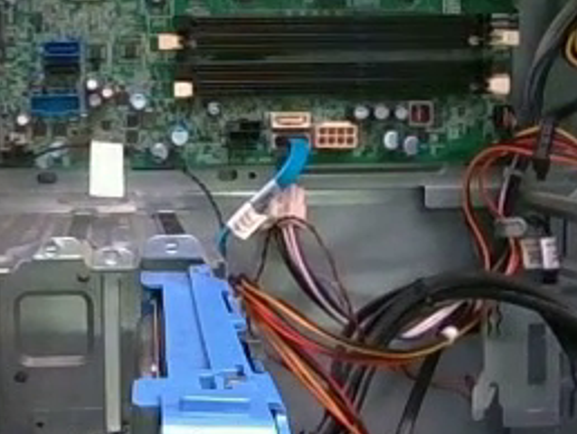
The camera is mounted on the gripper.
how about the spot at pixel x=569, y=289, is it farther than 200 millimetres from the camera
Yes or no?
Yes
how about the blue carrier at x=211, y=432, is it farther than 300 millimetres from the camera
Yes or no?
No
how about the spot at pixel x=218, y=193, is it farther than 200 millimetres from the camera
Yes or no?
Yes
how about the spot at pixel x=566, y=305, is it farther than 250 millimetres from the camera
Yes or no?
Yes
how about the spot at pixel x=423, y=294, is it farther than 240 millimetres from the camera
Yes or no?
Yes
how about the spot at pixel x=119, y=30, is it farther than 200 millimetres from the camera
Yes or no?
Yes
